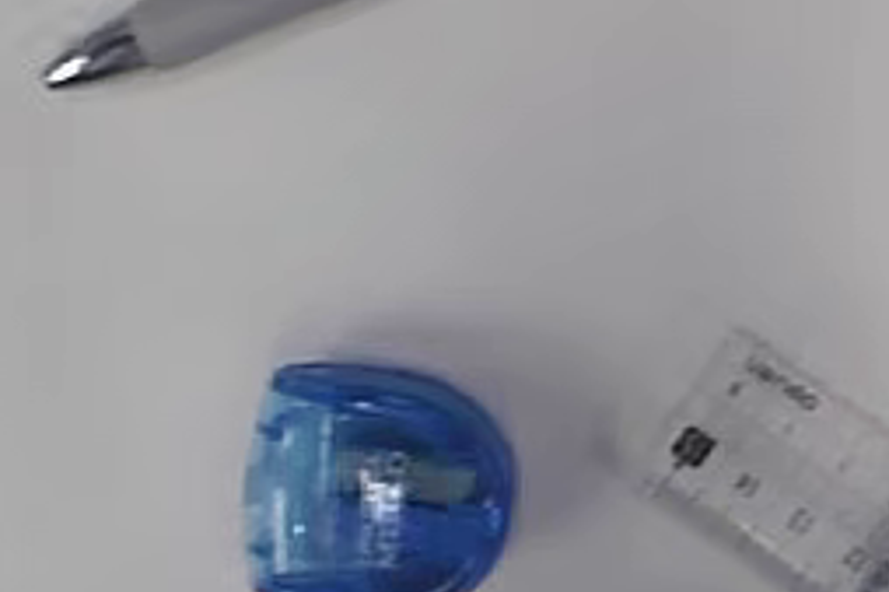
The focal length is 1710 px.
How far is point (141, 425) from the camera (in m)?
0.270
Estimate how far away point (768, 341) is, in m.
0.261
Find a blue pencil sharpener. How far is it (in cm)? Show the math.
Pixel: (383, 495)
Edge pixels: (245, 478), (512, 508)
Size in pixels = √((512 - 245)² + (508 - 478)²) = 269 px
Physical size ≈ 4.0 cm
Distance from the camera = focal length × physical size / size in pixels = 1710 × 4.0 / 269 = 25.4 cm
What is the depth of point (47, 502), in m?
0.273
